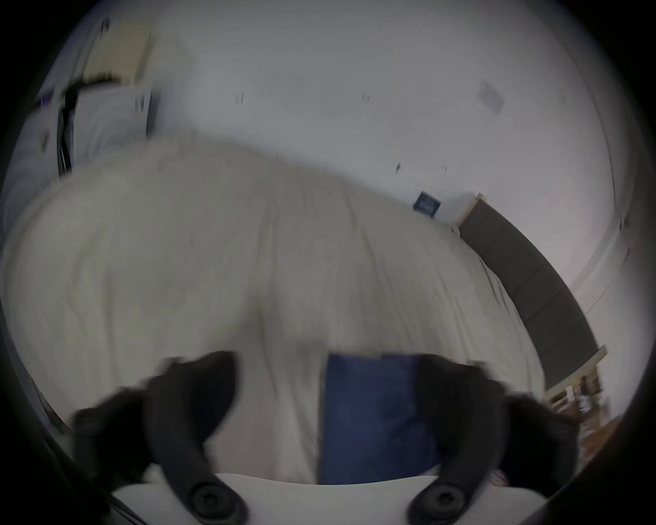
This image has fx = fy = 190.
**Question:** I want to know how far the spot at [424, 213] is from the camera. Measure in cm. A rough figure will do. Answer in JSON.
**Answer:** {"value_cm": 118}

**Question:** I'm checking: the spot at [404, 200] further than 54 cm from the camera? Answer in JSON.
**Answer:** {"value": true}

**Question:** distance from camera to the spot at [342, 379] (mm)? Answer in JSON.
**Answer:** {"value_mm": 218}

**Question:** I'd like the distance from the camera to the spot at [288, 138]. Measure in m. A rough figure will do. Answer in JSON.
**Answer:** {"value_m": 0.90}

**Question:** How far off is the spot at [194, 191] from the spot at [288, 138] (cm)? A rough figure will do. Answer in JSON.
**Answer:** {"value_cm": 74}

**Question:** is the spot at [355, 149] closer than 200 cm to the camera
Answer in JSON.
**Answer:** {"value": true}

